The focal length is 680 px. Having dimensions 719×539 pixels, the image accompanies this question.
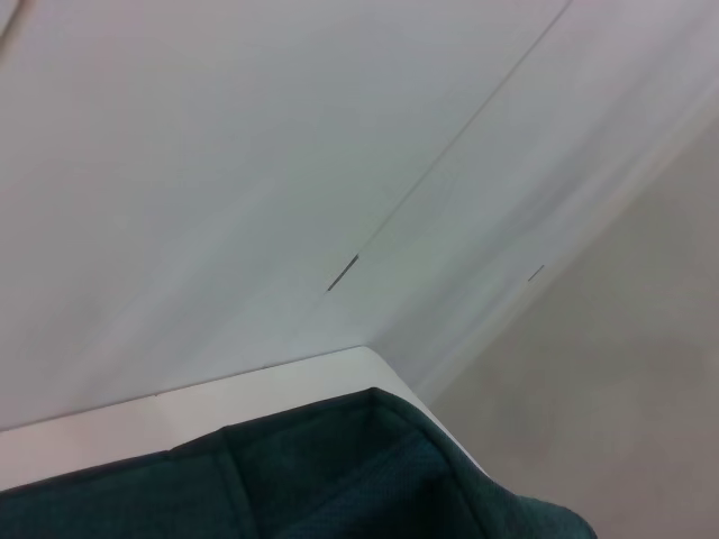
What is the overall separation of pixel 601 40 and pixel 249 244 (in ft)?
1.186

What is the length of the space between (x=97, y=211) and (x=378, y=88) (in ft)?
0.579

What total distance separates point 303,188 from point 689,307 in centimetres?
127.2

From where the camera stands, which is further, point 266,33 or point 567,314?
point 567,314

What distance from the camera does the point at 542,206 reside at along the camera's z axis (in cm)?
90.4

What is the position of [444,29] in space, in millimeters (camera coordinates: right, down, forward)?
(54, -143, 405)

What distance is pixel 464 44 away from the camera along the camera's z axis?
1.424 ft

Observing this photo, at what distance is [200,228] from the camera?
39.2cm

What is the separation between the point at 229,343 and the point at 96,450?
134 mm

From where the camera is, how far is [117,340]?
1.399 feet

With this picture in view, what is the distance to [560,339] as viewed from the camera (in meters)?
1.572

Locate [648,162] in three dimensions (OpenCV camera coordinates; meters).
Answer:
(0.519, -0.193, 1.210)

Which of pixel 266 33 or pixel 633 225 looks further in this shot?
pixel 633 225

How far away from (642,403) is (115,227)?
143.3cm

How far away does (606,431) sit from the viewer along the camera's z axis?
1.553m

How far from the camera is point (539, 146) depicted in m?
0.697

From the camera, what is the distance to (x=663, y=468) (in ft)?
4.965

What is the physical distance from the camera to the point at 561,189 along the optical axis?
901 mm

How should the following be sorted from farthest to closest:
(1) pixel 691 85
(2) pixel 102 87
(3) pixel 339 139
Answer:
(1) pixel 691 85 > (3) pixel 339 139 > (2) pixel 102 87

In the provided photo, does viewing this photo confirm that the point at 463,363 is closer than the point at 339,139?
No

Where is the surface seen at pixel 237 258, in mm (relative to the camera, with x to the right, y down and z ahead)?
(-75, -9, 449)

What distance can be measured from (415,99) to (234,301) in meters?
0.191

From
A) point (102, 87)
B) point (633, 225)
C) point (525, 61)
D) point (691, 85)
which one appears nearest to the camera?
point (102, 87)
